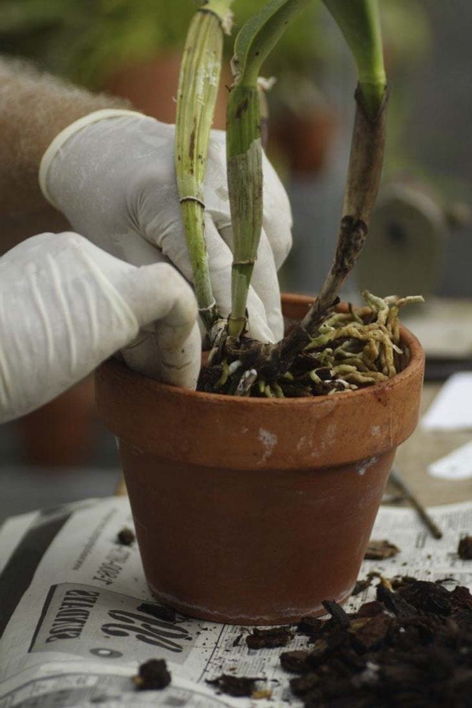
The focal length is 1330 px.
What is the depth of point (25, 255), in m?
0.620
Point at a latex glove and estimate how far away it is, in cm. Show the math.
Position in the image: (148, 206)
Edge pixels: (54, 140), (277, 283)
Span in the image = sqrt((277 - 54)^2 + (283 - 140)^2) = 265 px
Physical span ≈ 13.8 cm
Distance from the camera = focal length * physical span / span in the image = 1330 * 13.8 / 265 = 69.3 cm
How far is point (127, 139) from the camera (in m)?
0.705
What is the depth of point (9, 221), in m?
0.867
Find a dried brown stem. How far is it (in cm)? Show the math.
Position in the image: (347, 228)
Edge pixels: (269, 375), (386, 92)
Span in the image = sqrt((386 - 269)^2 + (375 - 92)^2) = 306 px
Physical span ≈ 13.6 cm
Distance from the camera = focal length * physical span / span in the image = 1330 * 13.6 / 306 = 59.1 cm
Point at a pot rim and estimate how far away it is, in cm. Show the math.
Position in the image: (260, 417)
Edge pixels: (104, 420), (418, 414)
Span in the image = sqrt((418 - 104)^2 + (420 - 414)^2) = 314 px
Physical span ≈ 14.8 cm
Distance from the camera = focal length * physical span / span in the image = 1330 * 14.8 / 314 = 62.7 cm
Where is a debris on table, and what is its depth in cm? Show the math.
Position in the image: (235, 685)
Edge pixels: (206, 682), (264, 697)
Span in the image = sqrt((264 - 206)^2 + (697 - 682)^2) = 60 px
Physical span ≈ 2.8 cm
Distance from the camera = focal length * physical span / span in the image = 1330 * 2.8 / 60 = 62.1 cm
